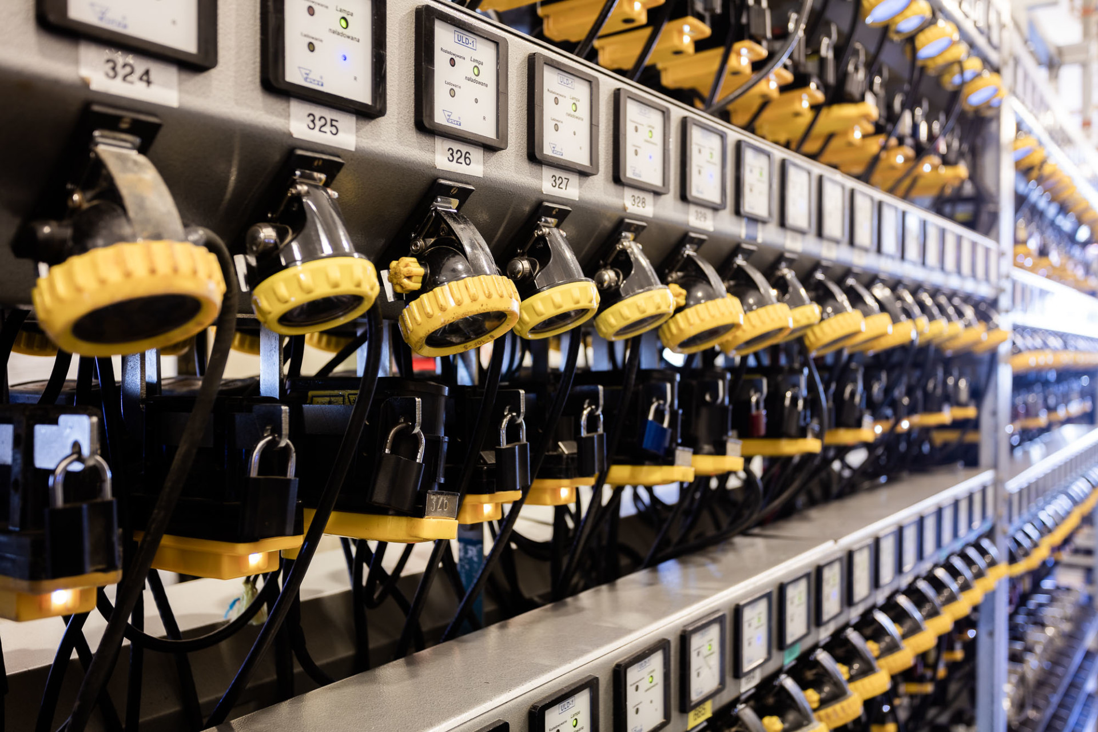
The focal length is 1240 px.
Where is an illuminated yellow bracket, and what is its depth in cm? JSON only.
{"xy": [219, 555], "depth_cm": 62.0}
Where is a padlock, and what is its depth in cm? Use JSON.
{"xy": [82, 522], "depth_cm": 52.1}
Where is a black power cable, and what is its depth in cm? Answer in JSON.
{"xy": [521, 501], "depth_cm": 83.7}
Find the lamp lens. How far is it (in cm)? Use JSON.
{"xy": [136, 318], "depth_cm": 52.6}
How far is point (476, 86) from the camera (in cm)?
71.0
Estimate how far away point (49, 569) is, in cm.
52.1
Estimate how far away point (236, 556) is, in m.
0.614
